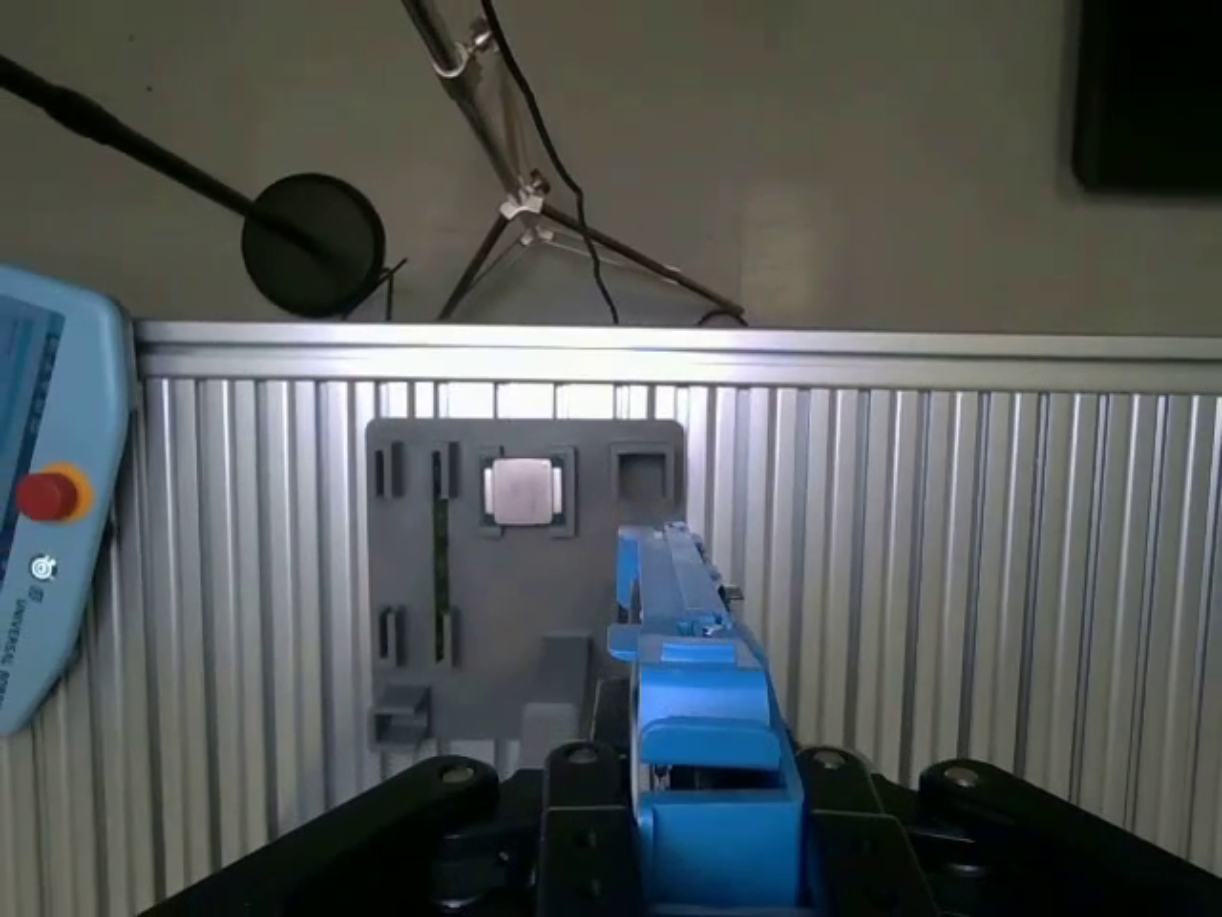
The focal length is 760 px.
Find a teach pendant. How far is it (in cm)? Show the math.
Position in the image: (48, 537)
Opposite edges: (67, 283), (67, 665)
Apparent size = 665 − 283 = 382 px
Physical size ≈ 24.1 cm
Distance = focal length × physical size / apparent size = 760 × 24.1 / 382 = 47.9 cm
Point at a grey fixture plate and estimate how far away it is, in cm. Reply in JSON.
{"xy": [575, 575], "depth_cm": 49.1}
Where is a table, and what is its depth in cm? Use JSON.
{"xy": [955, 575], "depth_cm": 50.3}
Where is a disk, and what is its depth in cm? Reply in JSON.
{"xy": [673, 595], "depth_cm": 16.0}
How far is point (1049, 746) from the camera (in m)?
0.513
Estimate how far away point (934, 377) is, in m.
0.497
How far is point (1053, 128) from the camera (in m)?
1.270
